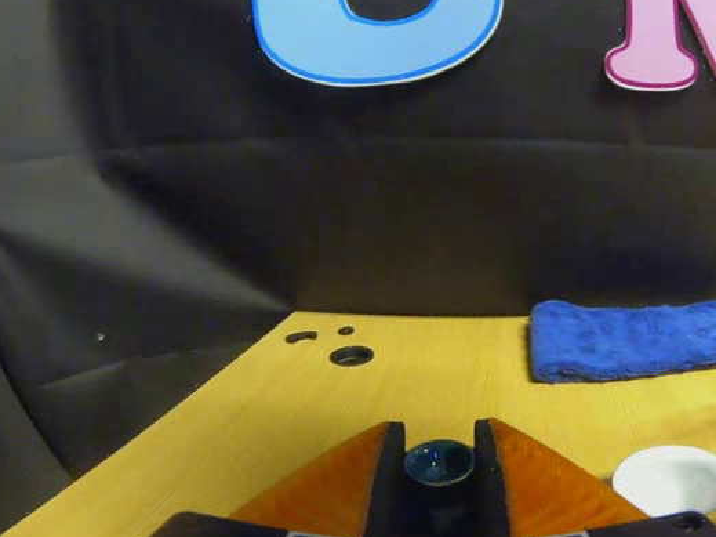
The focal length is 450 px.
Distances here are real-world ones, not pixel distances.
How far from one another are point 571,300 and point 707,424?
27.9 cm

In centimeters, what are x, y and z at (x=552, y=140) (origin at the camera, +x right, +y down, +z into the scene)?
(20.9, -15.7, 42.5)

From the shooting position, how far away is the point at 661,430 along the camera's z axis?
30.1 centimetres

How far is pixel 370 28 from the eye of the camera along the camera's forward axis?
40.4 cm

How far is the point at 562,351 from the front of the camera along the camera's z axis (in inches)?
17.30

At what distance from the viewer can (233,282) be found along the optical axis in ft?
2.137

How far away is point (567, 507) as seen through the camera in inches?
3.26

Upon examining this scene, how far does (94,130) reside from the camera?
1.764ft

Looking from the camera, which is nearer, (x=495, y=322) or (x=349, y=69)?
(x=349, y=69)

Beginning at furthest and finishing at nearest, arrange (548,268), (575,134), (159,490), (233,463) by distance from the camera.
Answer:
1. (548,268)
2. (575,134)
3. (233,463)
4. (159,490)

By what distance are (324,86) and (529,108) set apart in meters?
0.228

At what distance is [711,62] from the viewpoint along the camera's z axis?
0.315 metres

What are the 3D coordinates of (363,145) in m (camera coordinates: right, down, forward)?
(0.004, -0.158, 0.484)

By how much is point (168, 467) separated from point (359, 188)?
40.1 cm

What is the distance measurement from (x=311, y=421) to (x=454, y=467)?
0.318 meters

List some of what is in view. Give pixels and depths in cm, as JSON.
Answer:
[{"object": "white teacup", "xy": [672, 479], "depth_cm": 20.4}, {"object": "dark blue teacup lid", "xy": [439, 472], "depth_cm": 11.9}, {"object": "folded blue cloth", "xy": [657, 340], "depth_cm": 41.9}, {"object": "wooden table", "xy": [431, 389], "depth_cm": 45.0}]

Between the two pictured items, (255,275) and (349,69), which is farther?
(255,275)

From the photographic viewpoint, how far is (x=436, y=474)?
0.387 ft
